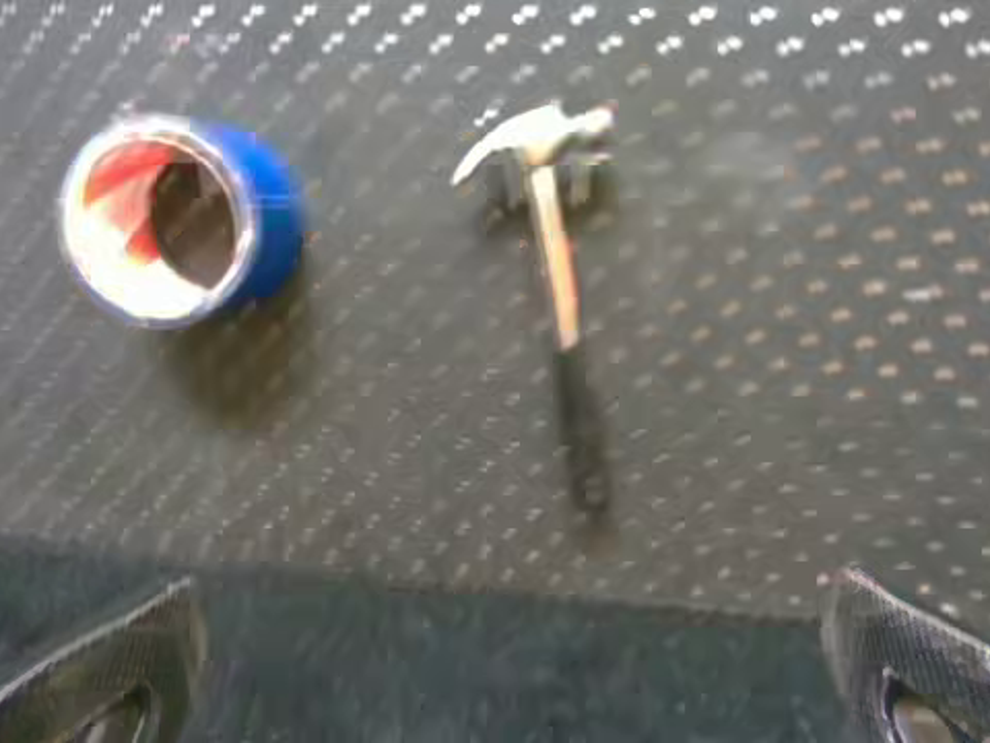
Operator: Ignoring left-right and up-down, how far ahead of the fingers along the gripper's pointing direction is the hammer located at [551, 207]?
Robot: 24.2 cm
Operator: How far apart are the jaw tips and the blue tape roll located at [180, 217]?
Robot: 32.2 cm
